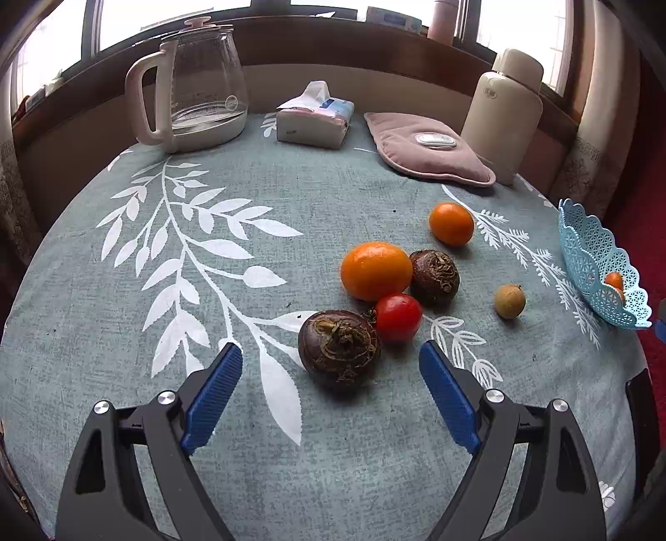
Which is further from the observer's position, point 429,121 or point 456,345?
point 429,121

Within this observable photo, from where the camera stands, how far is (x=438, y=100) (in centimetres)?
47.0

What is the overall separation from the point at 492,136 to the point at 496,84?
92 millimetres

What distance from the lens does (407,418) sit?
116mm

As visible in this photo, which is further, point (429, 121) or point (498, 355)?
point (429, 121)

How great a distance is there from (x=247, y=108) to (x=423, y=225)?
33.0 centimetres

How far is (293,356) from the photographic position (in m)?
0.14

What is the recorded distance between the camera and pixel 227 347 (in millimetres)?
105

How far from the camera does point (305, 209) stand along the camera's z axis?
21.8 cm

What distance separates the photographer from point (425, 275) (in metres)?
0.16

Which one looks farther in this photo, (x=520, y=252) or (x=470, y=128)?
(x=470, y=128)

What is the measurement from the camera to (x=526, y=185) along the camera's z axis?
36.7 cm

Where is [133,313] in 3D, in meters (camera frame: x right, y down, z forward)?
(-0.132, 0.026, 0.133)

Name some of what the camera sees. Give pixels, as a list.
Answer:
- dark water chestnut (338, 346)

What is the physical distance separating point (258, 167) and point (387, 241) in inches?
6.44

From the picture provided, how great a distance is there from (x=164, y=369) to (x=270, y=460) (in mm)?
77

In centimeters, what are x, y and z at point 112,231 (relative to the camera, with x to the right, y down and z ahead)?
(-20.3, -4.1, 17.1)

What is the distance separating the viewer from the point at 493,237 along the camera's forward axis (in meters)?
0.23
